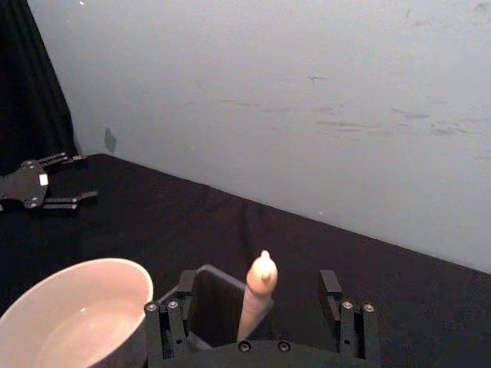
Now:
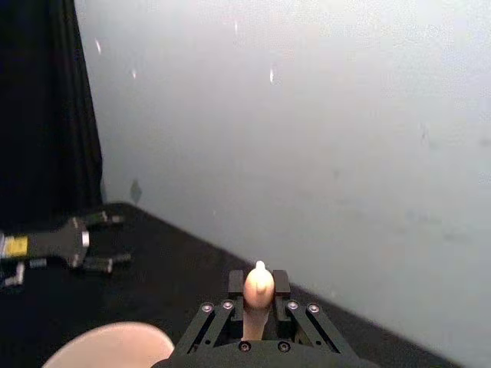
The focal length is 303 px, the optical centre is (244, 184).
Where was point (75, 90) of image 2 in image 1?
[20, 31]
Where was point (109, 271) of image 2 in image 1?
[73, 208]
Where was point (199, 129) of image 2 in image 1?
[161, 55]
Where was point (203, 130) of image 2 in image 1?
[166, 55]
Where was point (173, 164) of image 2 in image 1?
[140, 101]
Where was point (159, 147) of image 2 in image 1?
[124, 84]
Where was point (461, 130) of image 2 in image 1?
out of view
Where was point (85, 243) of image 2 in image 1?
[43, 184]
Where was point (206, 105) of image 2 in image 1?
[164, 23]
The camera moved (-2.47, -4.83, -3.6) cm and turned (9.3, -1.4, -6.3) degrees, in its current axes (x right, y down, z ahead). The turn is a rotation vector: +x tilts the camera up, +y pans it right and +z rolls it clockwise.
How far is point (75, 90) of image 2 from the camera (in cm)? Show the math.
In image 1: (20, 31)
Lens distortion: small
Without the rotation = (20, 31) rotated by (-9.3, 1.4, 6.3) degrees = (60, 70)
Disparity in y = 70 - 90 = -20 px
Pixels from centre = 70 - 184 = -114 px
Depth = (focal length * move down - pixels from centre * move ahead) / disparity = (303 * (-4.83) - (-114) * (-3.6)) / (-20) = (-1463.49 - 410.4) / (-20) = -1873.89 / (-20) = 93.7 cm
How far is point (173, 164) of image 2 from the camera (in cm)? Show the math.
In image 1: (140, 101)
Lens distortion: small
Without the rotation = (140, 101) rotated by (-9.3, 1.4, 6.3) degrees = (158, 142)
Disparity in y = 142 - 164 = -22 px
Pixels from centre = 142 - 184 = -42 px
Depth = (focal length * move down - pixels from centre * move ahead) / disparity = (303 * (-4.83) - (-42) * (-3.6)) / (-22) = (-1463.49 - 151.2) / (-22) = -1614.69 / (-22) = 73.4 cm
